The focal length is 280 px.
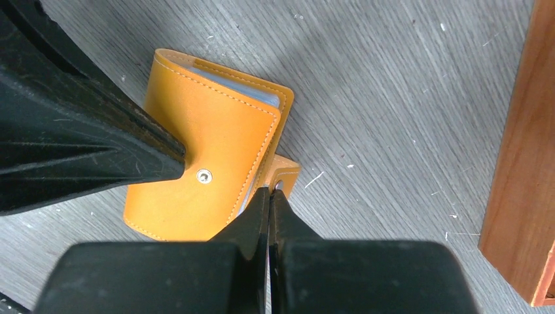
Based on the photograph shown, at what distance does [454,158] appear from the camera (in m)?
0.179

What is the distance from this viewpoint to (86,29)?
0.489 feet

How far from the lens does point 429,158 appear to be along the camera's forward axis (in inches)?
7.06

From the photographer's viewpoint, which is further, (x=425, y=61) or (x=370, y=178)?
(x=370, y=178)

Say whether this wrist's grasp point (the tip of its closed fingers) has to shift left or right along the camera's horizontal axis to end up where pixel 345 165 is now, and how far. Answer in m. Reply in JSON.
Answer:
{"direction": "right", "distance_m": 0.049}

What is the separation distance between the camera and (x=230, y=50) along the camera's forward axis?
15.3 centimetres

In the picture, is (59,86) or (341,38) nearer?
(59,86)

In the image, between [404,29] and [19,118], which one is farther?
[404,29]

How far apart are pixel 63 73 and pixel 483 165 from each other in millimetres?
225

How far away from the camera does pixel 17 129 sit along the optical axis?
0.314ft

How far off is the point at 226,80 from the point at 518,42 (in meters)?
0.157

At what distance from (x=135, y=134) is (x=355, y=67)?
0.383 feet

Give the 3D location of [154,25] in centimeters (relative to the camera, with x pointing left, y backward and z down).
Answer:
(6.3, -14.8, -7.1)

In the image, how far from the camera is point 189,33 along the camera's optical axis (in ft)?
0.491

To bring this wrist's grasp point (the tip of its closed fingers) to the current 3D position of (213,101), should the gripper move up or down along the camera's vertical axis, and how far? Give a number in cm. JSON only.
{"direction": "up", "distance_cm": 4.7}

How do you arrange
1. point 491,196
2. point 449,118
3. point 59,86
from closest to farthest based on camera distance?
point 59,86 → point 449,118 → point 491,196

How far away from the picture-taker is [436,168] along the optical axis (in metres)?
0.182

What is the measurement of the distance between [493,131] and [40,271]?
33.9cm

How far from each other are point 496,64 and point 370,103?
7.0 cm

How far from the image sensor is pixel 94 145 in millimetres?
112

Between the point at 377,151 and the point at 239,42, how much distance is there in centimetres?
10.5

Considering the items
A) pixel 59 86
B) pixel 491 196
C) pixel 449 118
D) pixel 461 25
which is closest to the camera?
pixel 59 86

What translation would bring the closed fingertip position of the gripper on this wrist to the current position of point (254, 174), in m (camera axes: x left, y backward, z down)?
(0.008, -0.003, -0.010)

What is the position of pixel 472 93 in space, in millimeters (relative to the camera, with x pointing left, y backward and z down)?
(-115, -162, -39)

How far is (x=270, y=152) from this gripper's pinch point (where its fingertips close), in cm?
2.2

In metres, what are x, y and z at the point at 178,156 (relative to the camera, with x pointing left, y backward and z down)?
(0.047, -0.138, -0.002)

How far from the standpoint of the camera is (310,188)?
0.620 ft
